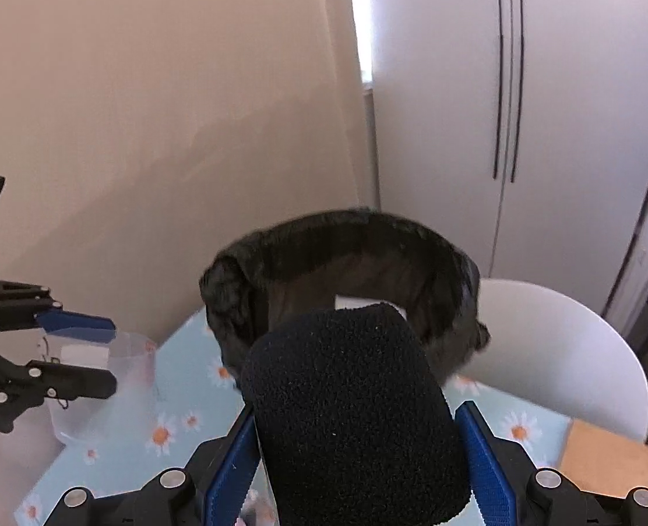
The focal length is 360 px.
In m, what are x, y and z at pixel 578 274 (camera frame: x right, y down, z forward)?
(0.930, 0.009, 1.079)

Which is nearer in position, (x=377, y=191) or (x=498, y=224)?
(x=498, y=224)

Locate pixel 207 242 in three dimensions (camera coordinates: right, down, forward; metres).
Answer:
(-0.213, -0.043, 0.636)

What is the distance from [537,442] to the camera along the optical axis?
0.318 metres

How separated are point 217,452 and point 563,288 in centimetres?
142.4

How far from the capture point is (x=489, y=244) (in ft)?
4.199

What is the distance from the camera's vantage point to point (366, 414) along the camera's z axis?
9.0cm

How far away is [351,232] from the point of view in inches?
16.59

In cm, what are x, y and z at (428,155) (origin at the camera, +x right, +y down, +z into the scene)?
(36.9, -40.2, 123.9)

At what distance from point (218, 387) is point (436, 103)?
1100mm

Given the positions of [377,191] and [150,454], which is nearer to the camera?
[150,454]

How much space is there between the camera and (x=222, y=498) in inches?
2.74

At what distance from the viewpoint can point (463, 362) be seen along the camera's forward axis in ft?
0.853

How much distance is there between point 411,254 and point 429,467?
13.07 inches

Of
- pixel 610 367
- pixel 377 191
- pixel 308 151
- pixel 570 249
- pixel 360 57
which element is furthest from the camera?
pixel 377 191

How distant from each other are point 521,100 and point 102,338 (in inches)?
46.49

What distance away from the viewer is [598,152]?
833 millimetres

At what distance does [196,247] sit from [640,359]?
1.123 meters

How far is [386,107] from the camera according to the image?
122.6cm

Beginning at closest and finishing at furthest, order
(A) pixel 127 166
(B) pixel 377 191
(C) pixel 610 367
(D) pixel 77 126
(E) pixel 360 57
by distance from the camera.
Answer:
(C) pixel 610 367, (D) pixel 77 126, (A) pixel 127 166, (E) pixel 360 57, (B) pixel 377 191

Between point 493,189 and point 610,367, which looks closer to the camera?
point 610,367

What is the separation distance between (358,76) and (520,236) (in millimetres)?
803

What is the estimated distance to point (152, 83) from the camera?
1.542 feet
